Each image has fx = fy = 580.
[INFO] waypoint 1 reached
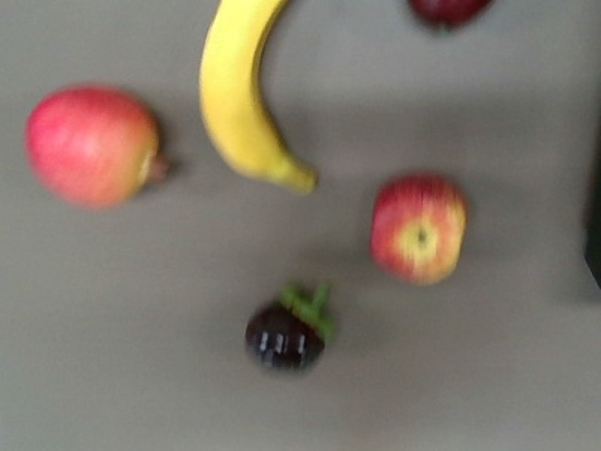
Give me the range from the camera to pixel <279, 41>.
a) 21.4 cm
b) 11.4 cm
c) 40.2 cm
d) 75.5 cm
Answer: c) 40.2 cm
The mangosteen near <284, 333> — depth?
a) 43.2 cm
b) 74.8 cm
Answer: a) 43.2 cm
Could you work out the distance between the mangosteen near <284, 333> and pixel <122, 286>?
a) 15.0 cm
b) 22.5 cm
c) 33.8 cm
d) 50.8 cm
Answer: a) 15.0 cm
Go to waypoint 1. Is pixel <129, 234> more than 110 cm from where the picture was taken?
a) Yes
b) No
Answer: b) No
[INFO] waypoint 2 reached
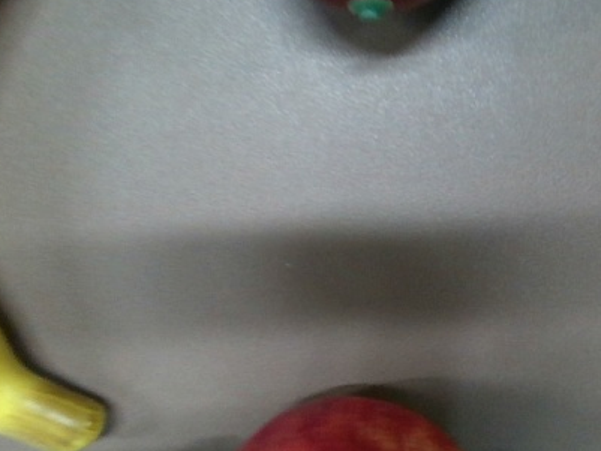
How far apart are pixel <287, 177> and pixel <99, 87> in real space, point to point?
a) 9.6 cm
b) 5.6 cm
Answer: b) 5.6 cm
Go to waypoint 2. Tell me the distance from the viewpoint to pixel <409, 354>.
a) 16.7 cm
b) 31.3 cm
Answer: a) 16.7 cm
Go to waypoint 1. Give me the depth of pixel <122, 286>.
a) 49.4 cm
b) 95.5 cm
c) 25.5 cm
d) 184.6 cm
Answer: a) 49.4 cm
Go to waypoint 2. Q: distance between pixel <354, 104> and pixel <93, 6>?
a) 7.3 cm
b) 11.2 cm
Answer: a) 7.3 cm
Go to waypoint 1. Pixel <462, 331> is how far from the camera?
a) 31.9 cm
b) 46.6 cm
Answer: b) 46.6 cm
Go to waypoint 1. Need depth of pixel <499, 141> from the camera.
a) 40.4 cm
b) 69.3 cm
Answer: a) 40.4 cm
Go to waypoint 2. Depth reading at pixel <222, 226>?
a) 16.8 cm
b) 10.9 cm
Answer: a) 16.8 cm
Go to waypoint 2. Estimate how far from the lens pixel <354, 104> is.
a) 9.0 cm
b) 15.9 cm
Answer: b) 15.9 cm
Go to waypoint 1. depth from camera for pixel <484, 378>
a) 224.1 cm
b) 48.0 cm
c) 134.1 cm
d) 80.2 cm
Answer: b) 48.0 cm
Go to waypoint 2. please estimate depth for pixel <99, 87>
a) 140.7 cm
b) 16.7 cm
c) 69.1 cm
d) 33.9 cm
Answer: b) 16.7 cm
